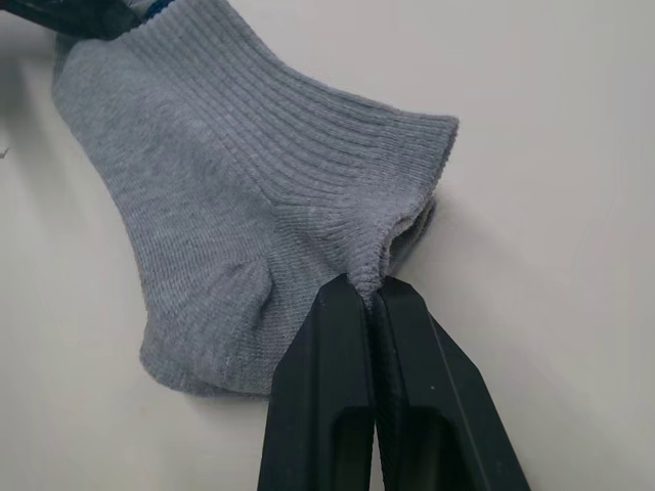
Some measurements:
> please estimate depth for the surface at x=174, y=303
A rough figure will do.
~10 centimeters
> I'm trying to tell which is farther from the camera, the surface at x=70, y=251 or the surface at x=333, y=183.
The surface at x=70, y=251
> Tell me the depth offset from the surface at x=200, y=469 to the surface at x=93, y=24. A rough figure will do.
~6 centimeters
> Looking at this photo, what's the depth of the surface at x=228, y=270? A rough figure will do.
~11 centimeters
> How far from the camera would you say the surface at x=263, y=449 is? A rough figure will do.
~6 centimeters
